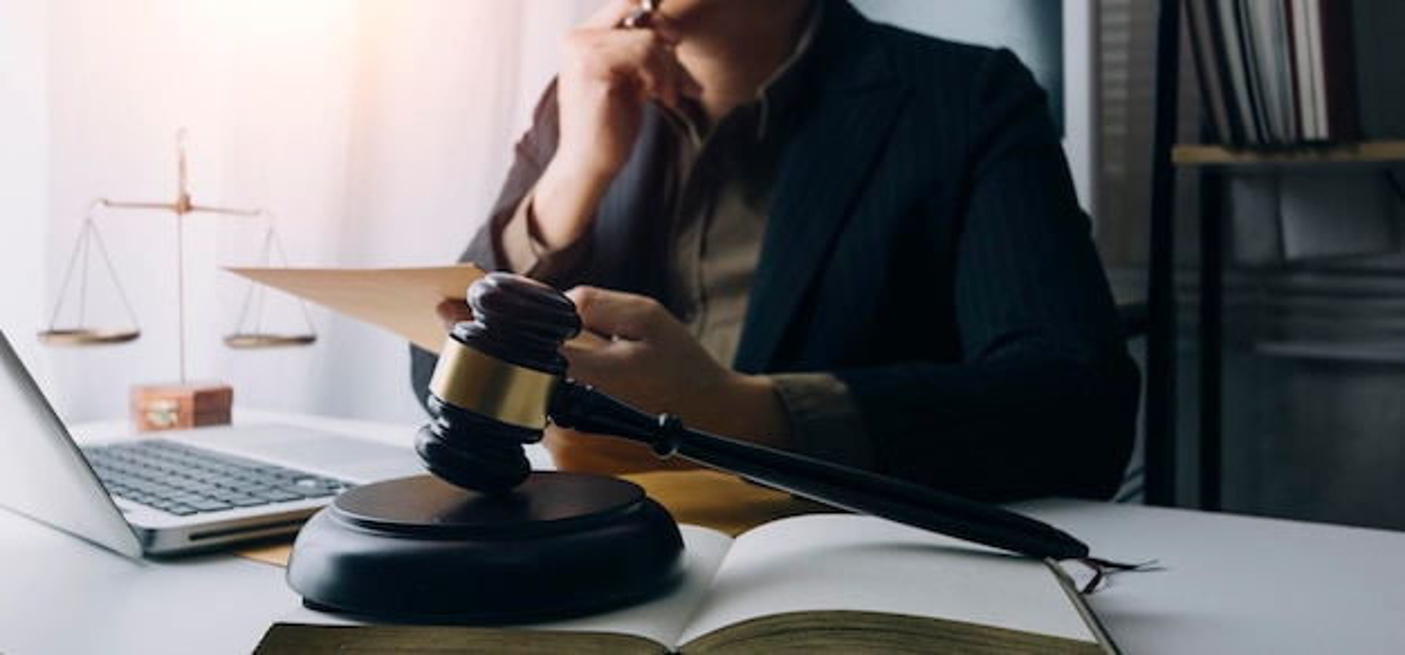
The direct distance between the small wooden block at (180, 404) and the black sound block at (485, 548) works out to 49.6 centimeters.
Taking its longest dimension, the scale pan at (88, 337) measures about 6.2 centimeters.
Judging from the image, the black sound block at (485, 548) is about 12.4 centimeters long.
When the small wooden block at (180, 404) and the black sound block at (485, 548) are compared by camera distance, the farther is the small wooden block.
